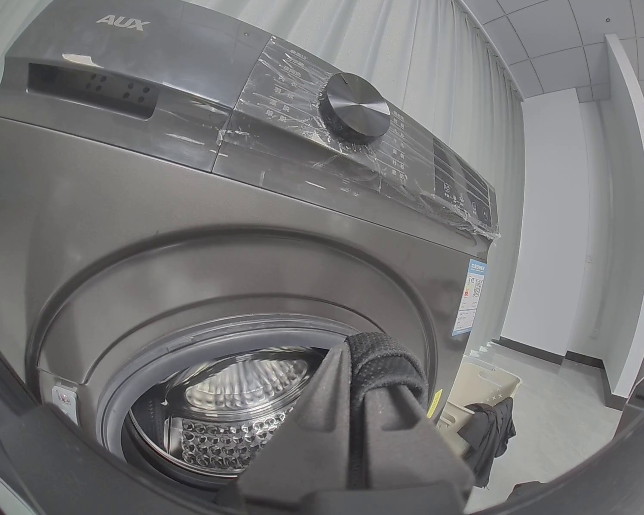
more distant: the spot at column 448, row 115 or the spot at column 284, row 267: the spot at column 448, row 115
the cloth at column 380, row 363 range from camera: 0.07 metres
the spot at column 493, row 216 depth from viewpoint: 0.28 metres
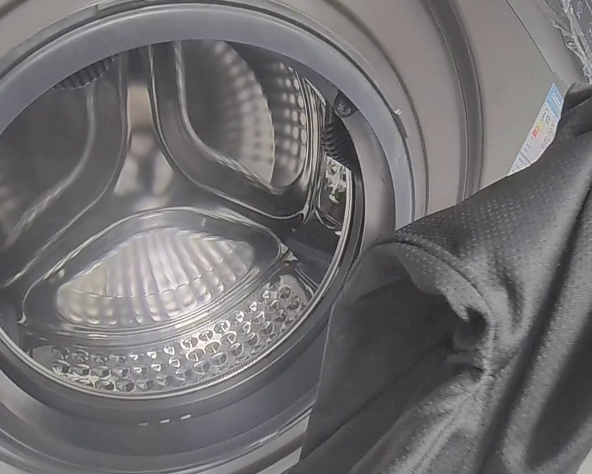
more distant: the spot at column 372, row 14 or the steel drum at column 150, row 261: the steel drum at column 150, row 261
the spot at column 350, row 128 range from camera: 0.24 metres
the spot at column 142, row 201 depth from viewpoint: 0.47 metres
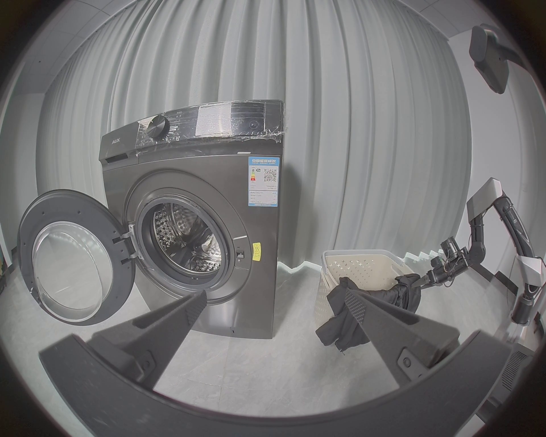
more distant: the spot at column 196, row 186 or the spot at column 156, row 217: the spot at column 156, row 217
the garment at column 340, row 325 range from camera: 0.41 metres
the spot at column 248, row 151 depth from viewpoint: 0.30 metres
